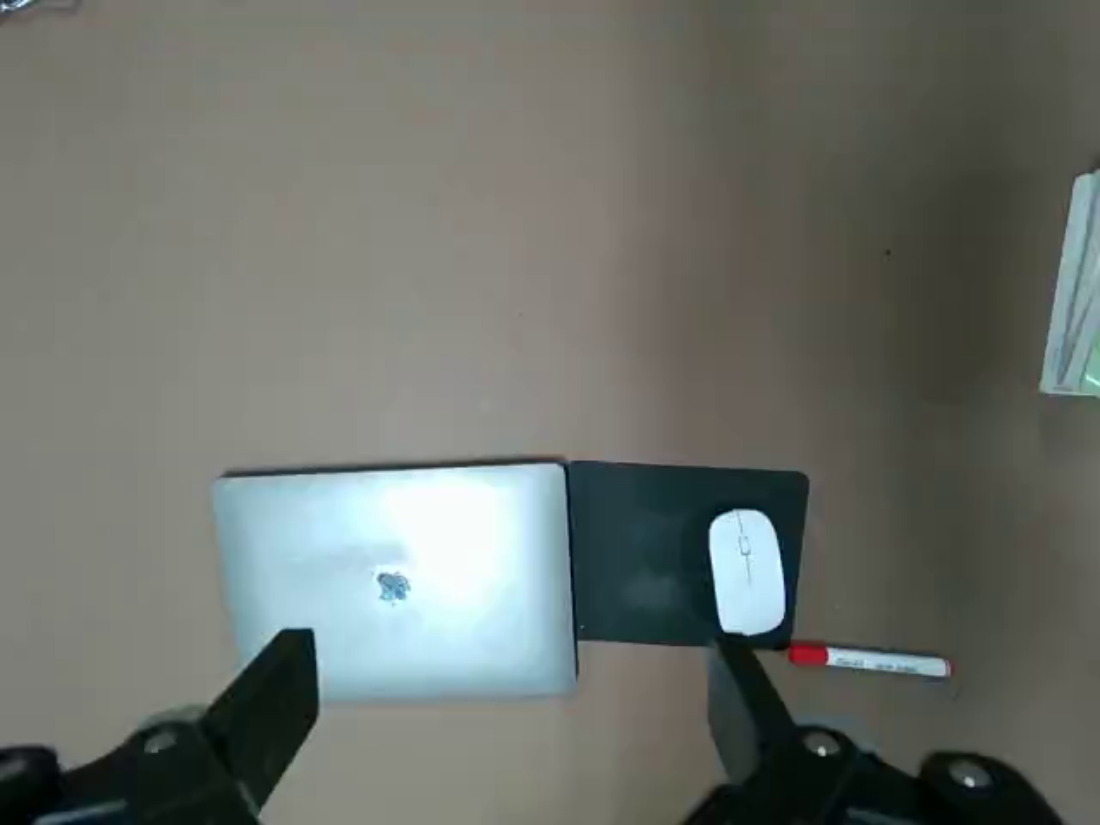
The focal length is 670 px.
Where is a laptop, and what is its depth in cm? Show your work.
Position in the image: (425, 576)
Endpoints: (226, 592), (569, 578)
Size in pixels = sqrt((569 - 226)^2 + (592 - 578)^2) = 343 px
Real size ≈ 30.5 cm
Depth = focal length * real size / size in pixels = 670 * 30.5 / 343 = 59.6 cm
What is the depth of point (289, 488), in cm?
56.8
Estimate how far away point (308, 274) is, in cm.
54.9
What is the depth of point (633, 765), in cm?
61.2
